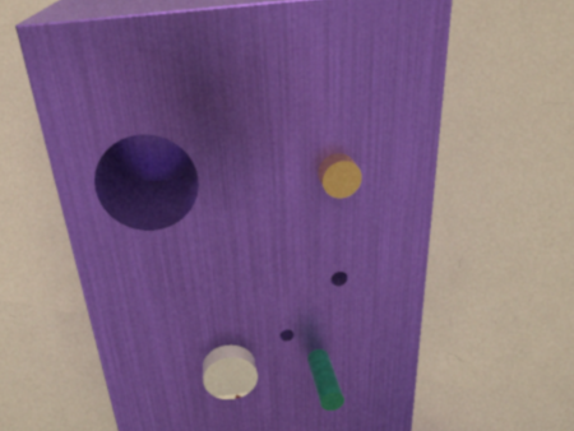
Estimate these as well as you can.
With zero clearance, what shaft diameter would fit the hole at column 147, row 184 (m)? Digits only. 0.031
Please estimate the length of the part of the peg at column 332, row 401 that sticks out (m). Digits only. 0.023
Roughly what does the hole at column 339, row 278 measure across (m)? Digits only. 0.006
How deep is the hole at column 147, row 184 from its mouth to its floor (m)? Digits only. 0.041
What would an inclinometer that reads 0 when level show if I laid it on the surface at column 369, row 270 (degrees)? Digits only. 0
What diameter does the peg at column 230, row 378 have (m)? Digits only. 0.019
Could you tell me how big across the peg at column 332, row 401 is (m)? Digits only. 0.008
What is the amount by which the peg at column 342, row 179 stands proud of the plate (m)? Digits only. 0.007
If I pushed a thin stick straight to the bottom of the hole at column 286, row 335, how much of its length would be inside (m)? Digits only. 0.006
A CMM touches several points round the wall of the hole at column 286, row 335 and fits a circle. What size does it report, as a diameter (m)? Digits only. 0.005
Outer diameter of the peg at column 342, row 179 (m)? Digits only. 0.012
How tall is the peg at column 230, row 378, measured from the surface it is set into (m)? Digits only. 0.007
